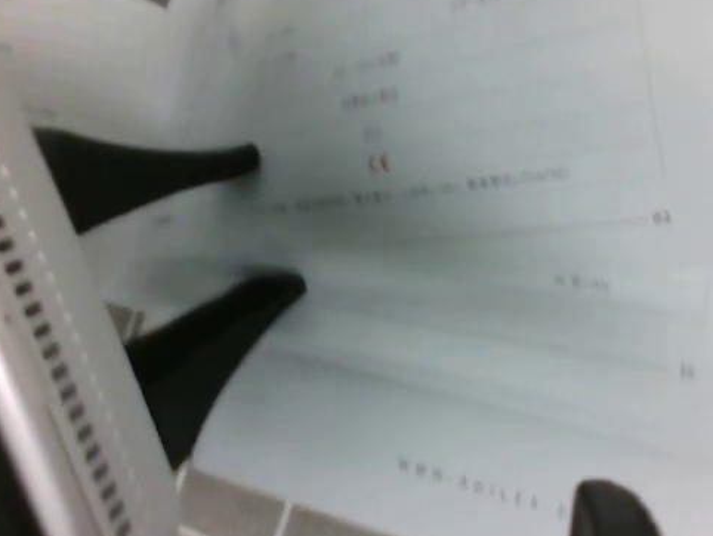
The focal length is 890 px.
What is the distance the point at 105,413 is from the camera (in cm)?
14.0

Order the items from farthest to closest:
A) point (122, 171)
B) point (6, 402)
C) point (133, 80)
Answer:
point (133, 80) > point (122, 171) > point (6, 402)

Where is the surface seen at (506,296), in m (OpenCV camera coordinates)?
(0.045, 0.009, 0.267)

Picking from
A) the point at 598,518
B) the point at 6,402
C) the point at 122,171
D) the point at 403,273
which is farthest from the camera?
the point at 403,273

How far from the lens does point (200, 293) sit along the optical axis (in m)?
0.33

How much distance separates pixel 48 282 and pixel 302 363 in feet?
0.54

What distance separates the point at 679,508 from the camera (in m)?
0.23

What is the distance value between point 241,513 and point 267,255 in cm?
9.0

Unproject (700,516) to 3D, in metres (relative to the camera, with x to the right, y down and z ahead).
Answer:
(0.088, 0.064, 0.230)

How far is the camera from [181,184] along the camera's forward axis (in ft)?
0.79

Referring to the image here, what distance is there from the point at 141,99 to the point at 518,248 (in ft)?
0.53

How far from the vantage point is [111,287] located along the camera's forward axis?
1.145ft

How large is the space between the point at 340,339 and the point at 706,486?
4.58 inches

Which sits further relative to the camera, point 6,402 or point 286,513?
point 286,513

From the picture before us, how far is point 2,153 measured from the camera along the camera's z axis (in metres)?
0.13

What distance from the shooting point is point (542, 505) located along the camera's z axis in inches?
9.80

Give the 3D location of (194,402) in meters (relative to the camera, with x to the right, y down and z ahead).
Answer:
(-0.039, 0.033, 0.217)

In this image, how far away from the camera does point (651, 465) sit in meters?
0.24

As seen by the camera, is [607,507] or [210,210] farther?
[210,210]

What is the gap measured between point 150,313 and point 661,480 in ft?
0.64

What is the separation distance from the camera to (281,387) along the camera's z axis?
298 millimetres

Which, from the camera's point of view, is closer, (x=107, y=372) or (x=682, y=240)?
(x=107, y=372)

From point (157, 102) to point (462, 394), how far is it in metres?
0.16
